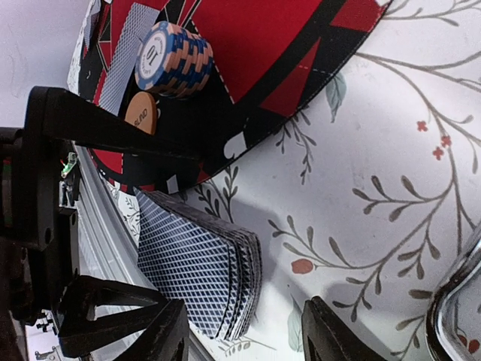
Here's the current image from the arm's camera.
1. If you crop this photo from the bottom edge upward, is the deck seen at (199,278) the last of the two to be cut away, compared with the orange button disc seen at (140,113)?
no
2. If the camera may only move in a straight line, which of the deck seen at (199,278) or the orange button disc seen at (140,113) is the longer trip to bump?
the orange button disc
3. Moving straight from the camera at a steady speed, which of the deck seen at (199,278) or the orange button disc seen at (140,113) would be reached later?
the orange button disc
4. In a coordinate system for this image where y increases upward, would the deck seen at (199,278) get a lower y value than the orange button disc seen at (140,113)?
yes
